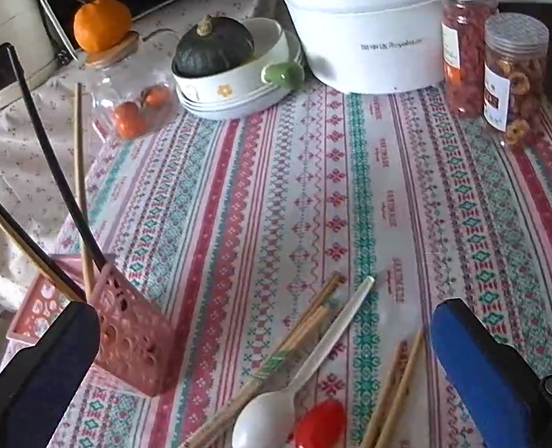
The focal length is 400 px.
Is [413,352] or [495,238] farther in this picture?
[495,238]

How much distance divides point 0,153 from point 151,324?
0.57 metres

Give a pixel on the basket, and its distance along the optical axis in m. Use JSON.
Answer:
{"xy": [129, 336], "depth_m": 0.269}

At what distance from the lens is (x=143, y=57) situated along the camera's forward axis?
482 millimetres

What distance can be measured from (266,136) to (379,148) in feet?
0.43

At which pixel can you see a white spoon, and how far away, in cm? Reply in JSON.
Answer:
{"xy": [264, 427], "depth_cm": 23.6}

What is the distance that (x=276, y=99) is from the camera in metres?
0.47

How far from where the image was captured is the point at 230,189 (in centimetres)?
41.2

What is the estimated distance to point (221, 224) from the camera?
384mm

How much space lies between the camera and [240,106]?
0.45 meters

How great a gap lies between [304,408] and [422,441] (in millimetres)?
83

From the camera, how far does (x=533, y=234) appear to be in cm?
27.5

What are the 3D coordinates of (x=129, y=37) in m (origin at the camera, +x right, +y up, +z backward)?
(-0.198, 0.248, -0.467)

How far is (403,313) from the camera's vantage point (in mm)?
276

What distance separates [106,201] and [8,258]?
1.367 feet

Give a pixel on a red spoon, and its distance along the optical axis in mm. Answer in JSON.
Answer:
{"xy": [317, 427], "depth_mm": 233}

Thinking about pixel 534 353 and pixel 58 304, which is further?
pixel 58 304

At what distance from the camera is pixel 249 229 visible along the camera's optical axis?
37.0cm

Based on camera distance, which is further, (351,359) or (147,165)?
(147,165)

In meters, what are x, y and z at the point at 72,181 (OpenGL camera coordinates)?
(-0.403, 0.079, -0.717)
